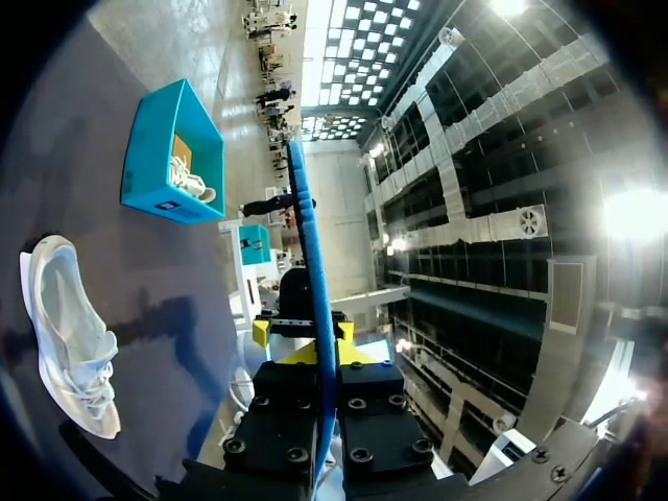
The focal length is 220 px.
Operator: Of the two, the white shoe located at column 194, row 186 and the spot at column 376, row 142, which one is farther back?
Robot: The spot at column 376, row 142.
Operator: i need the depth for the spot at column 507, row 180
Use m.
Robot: Around 3.78 m.
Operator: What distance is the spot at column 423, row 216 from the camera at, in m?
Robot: Around 6.81 m.
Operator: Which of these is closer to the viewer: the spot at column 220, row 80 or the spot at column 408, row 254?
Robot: The spot at column 220, row 80.
